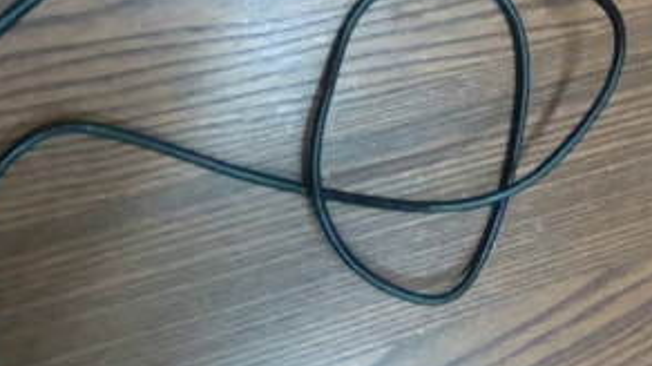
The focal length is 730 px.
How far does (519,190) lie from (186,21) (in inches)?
5.79

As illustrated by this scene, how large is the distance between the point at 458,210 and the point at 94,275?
13.8cm

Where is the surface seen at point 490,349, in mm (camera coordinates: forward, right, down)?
(316, 74, 74)

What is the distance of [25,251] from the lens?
0.274 m

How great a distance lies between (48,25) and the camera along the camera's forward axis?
0.867ft

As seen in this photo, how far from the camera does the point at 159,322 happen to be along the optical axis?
0.287 metres

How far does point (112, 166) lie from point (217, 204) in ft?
0.131

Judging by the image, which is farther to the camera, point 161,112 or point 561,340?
point 561,340

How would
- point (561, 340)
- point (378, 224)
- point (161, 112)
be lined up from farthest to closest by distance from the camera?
1. point (561, 340)
2. point (378, 224)
3. point (161, 112)

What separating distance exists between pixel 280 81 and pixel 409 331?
11.8cm

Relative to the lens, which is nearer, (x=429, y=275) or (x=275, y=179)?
(x=275, y=179)

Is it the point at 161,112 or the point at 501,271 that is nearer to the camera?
the point at 161,112

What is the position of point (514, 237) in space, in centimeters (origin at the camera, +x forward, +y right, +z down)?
(31.0, 8.3, 2.4)

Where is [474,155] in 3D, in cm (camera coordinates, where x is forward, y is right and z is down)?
(30.1, 6.3, -1.2)

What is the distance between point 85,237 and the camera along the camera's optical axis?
277mm

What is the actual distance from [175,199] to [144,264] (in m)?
0.027

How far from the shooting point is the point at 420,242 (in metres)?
0.302

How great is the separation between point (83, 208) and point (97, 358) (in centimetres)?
5.8

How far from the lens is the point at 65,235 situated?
0.276m

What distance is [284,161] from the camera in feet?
0.940

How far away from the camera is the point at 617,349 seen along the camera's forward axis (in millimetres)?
329

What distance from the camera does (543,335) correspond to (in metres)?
0.320

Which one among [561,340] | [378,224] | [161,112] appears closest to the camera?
[161,112]
